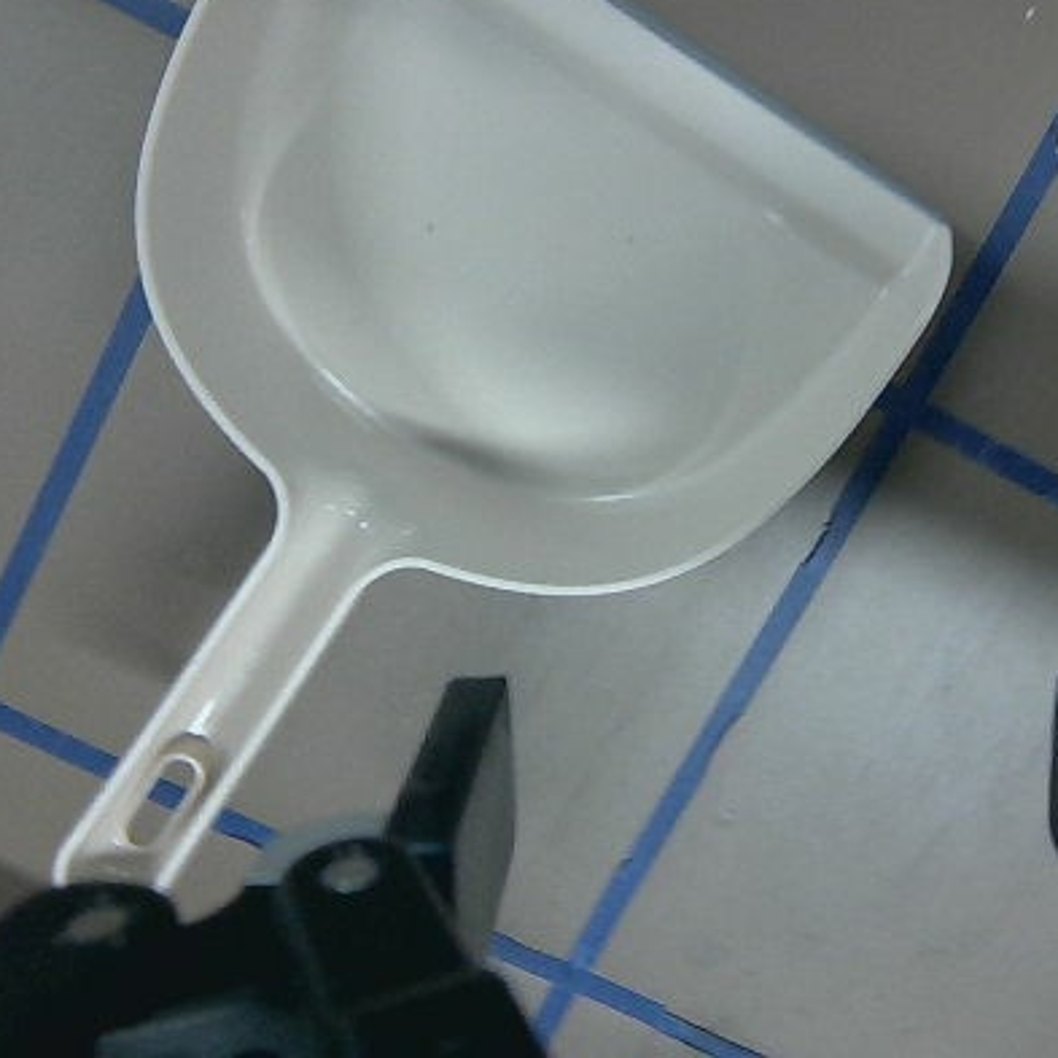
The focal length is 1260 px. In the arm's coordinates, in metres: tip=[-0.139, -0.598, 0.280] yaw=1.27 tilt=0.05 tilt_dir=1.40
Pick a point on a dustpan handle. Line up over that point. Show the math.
Dustpan handle: at (259, 652)
Where the gripper would land: (713, 369)
Gap right in the image: about -0.130 m
Gap up in the image: about -0.063 m
Image right, in the arm's axes = (cos(yaw), sin(yaw)) = (cos(1.27), sin(1.27)) = (0.296, 0.955)
Image up, in the arm's axes = (-sin(yaw), cos(yaw)) = (-0.955, 0.296)
Move = gap right * image right + gap up * image up = -0.130 * (0.296, 0.955) + (-0.063) * (-0.955, 0.296) = (0.022, -0.143) m
Target = tip + move = (-0.139, -0.598) + (0.022, -0.143) = (-0.117, -0.741) m
Length of the move = sqrt(0.022^2 + (-0.143)^2) = 0.145 m
Lined up before the move (within 0.02 m)? 0.145 >= 0.02, so no
